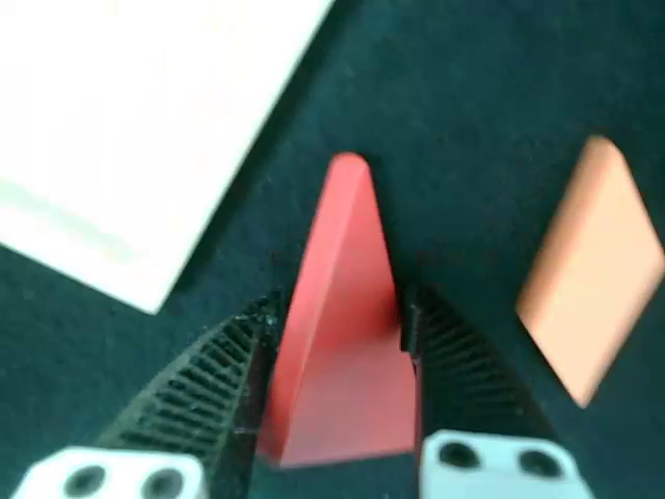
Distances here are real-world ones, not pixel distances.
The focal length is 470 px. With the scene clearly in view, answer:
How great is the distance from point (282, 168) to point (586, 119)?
6.9 centimetres

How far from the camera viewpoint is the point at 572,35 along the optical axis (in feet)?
0.322

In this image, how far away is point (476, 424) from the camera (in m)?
0.084

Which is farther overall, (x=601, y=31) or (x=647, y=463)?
(x=647, y=463)

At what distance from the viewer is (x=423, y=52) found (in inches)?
3.92

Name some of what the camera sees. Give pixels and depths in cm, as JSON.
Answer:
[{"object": "red triangle", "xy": [343, 229], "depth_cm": 10.7}, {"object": "orange parallelogram", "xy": [587, 271], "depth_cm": 11.9}]

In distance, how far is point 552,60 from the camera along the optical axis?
0.329 ft

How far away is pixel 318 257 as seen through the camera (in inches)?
4.36

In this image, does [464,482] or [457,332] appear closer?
[464,482]

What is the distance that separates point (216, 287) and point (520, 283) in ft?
0.263

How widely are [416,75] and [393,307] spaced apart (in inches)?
2.26

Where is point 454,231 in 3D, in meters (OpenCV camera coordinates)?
(0.032, -0.003, 0.118)

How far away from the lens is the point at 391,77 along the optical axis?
10.2 cm

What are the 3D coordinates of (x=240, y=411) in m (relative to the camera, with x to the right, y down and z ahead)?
(-0.017, 0.033, 0.092)

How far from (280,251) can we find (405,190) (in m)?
0.035

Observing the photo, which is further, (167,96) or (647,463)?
(647,463)

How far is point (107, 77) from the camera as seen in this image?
0.101 metres

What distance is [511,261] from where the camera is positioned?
121 millimetres
